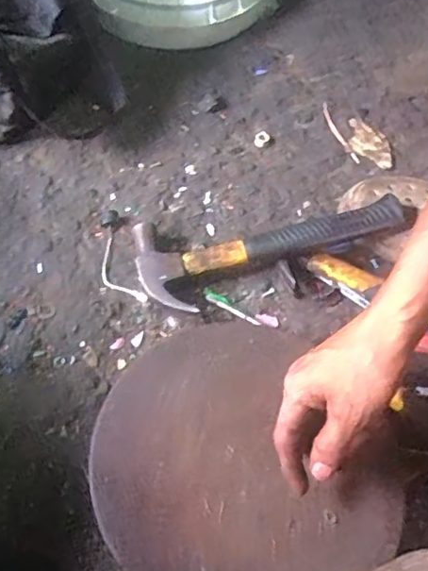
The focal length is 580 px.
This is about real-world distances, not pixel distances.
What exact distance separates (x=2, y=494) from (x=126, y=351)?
0.17 metres

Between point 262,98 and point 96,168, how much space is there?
26.2cm

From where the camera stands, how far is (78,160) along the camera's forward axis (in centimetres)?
71.8

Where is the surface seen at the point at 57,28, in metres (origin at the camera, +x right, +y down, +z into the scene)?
(-0.191, -0.313, 0.672)

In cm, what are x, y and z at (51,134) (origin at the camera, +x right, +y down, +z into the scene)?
(-21.4, -19.9, 73.3)

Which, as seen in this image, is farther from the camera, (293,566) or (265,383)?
(265,383)

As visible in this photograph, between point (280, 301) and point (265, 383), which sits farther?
point (280, 301)

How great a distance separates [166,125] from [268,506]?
0.50 metres

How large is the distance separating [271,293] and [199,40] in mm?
423

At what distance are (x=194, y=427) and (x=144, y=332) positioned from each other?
0.420ft

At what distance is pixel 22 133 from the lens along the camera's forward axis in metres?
0.71

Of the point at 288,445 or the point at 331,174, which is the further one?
the point at 331,174

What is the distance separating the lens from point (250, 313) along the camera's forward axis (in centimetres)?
62.7

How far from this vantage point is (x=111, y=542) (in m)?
0.46

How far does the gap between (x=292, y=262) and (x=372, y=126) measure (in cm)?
27.3

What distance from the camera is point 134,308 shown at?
2.021ft

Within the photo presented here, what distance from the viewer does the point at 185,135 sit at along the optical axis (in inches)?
30.13

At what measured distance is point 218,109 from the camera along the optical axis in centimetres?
78.9

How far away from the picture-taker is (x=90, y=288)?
625mm

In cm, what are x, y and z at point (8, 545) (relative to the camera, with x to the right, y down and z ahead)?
(-17.3, 21.5, 48.3)

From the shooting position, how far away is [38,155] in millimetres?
708

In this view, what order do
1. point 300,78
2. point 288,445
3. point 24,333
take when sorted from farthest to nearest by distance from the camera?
point 300,78, point 24,333, point 288,445

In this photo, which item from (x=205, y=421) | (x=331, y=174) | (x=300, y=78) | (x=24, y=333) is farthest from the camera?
(x=300, y=78)
